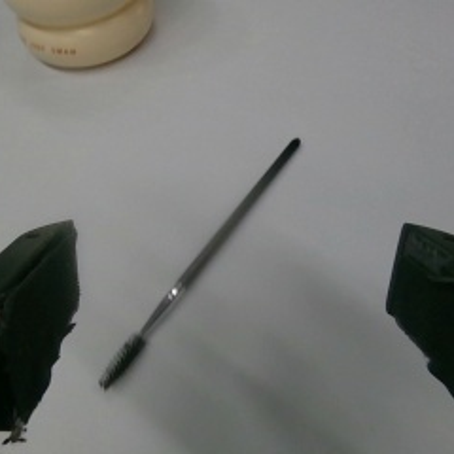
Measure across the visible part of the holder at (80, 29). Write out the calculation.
Physical size ≈ 9.0 cm
Edge pixels: (19, 34), (146, 34)
Size in the image = 146 − 19 = 127 px
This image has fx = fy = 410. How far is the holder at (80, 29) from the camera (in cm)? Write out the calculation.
Distance = focal length × physical size ÷ size in the image = 410 × 9.0 ÷ 127 = 29.1 cm
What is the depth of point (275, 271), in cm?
20.1
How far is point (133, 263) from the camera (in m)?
0.212
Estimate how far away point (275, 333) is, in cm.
18.5
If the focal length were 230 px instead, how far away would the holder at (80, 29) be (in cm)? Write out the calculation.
Distance = focal length × physical size ÷ size in the image = 230 × 9.0 ÷ 127 = 16.3 cm
